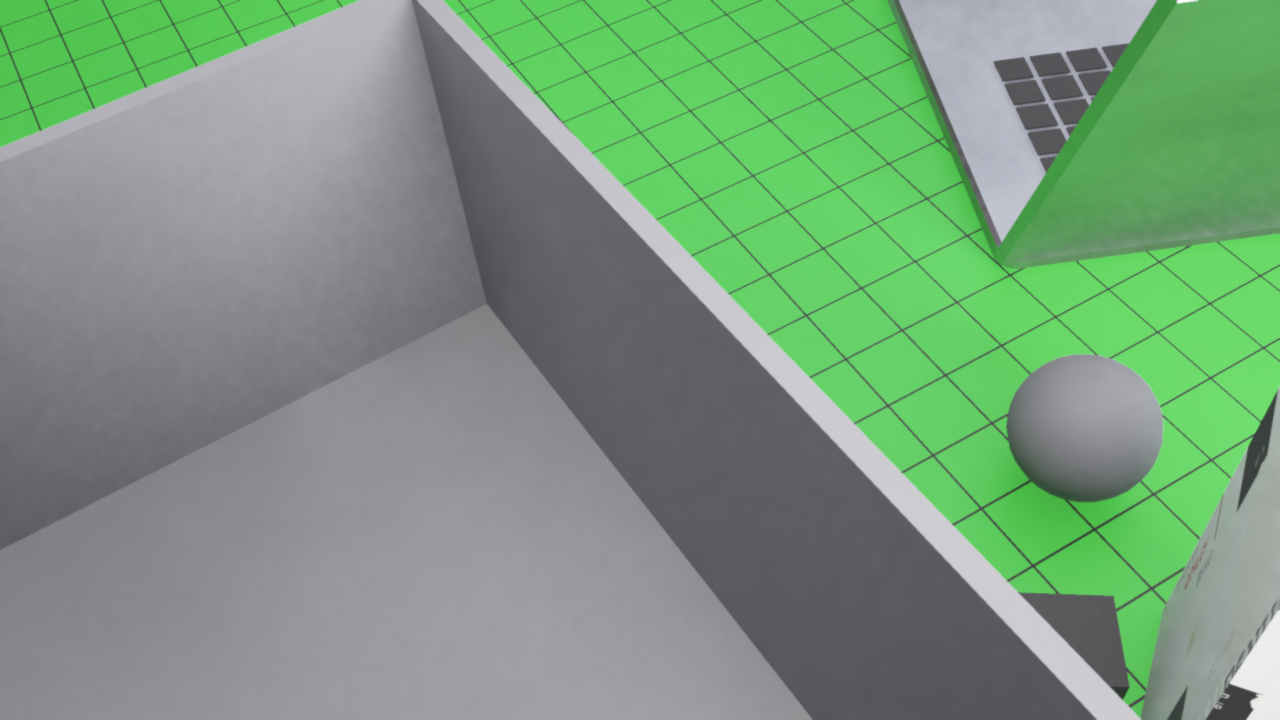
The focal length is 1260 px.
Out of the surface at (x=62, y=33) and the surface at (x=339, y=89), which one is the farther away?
Farther: the surface at (x=62, y=33)

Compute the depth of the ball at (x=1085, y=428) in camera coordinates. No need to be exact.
0.45 meters.

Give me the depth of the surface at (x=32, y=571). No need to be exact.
Looks like 0.50 meters.

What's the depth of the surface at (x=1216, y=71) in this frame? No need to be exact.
Roughly 0.41 meters.

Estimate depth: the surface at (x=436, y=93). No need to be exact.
That's 0.48 meters.

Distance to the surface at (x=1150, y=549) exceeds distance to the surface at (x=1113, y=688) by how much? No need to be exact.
Looks like 0.07 meters.

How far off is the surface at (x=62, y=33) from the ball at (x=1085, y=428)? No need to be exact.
I'd say 0.62 meters.

